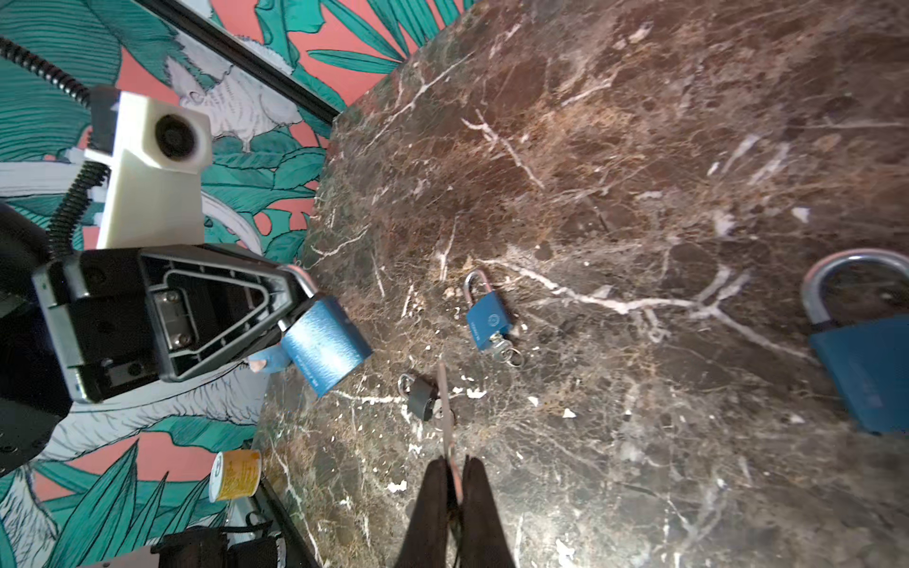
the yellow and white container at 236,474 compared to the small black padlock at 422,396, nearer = The small black padlock
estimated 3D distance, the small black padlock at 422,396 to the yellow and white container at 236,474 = 470 millimeters
